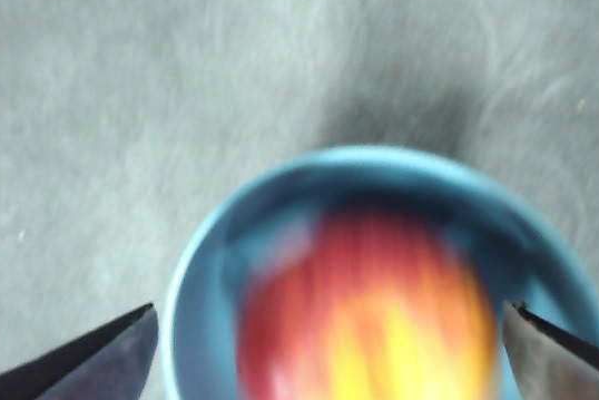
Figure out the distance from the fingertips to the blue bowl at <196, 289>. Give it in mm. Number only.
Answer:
45
